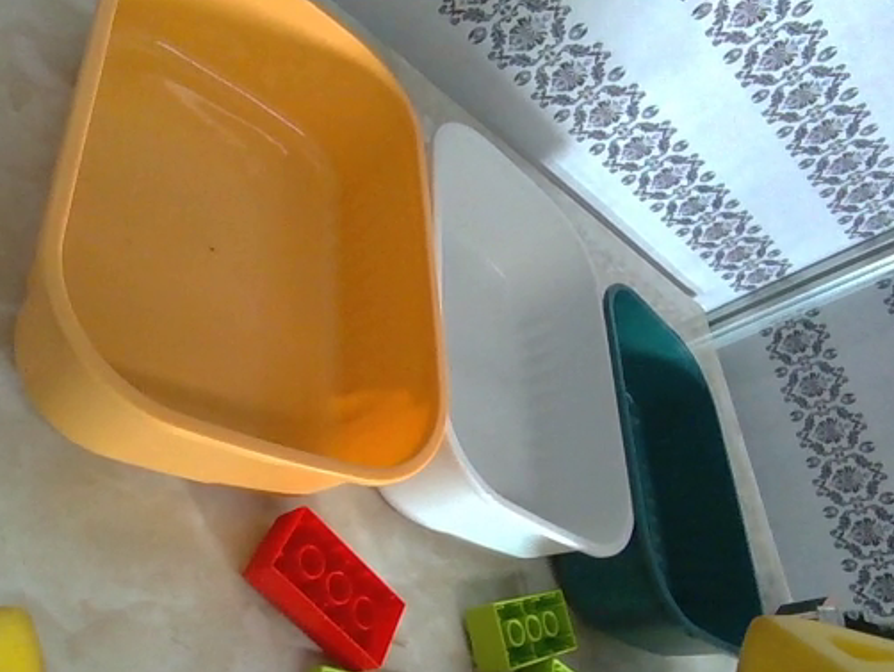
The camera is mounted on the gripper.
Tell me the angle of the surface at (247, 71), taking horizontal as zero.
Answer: Approximately 79°.
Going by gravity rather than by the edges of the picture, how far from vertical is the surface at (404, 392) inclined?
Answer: Approximately 13°.
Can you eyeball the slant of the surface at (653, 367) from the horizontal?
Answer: Approximately 79°.
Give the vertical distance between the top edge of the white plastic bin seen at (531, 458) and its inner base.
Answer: Approximately 2.4 in.
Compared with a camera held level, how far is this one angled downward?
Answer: Approximately 32°.
